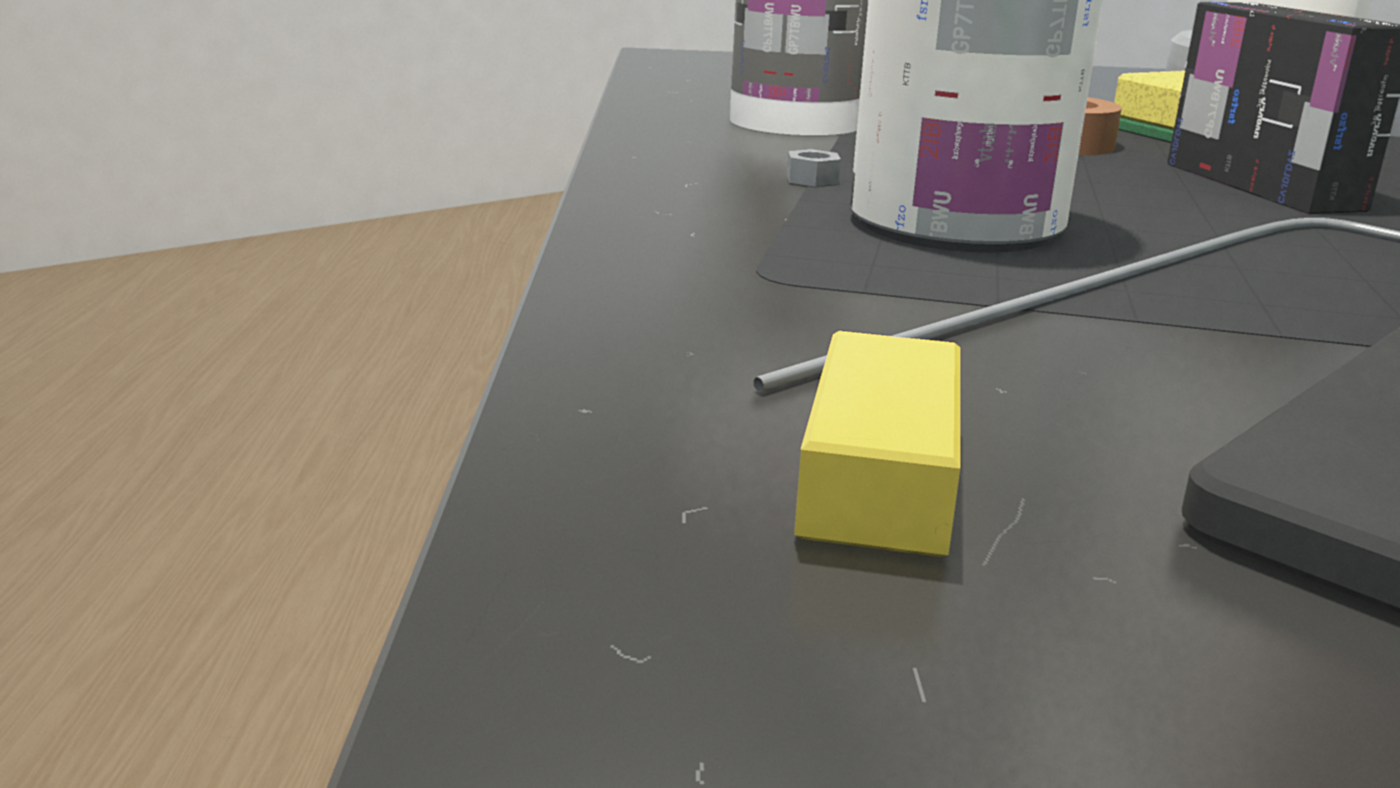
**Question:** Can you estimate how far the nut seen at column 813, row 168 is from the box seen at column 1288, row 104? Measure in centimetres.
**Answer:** 18.3

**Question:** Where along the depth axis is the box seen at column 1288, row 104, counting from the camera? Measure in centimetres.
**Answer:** 46.6

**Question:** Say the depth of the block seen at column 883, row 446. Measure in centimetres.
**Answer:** 21.0

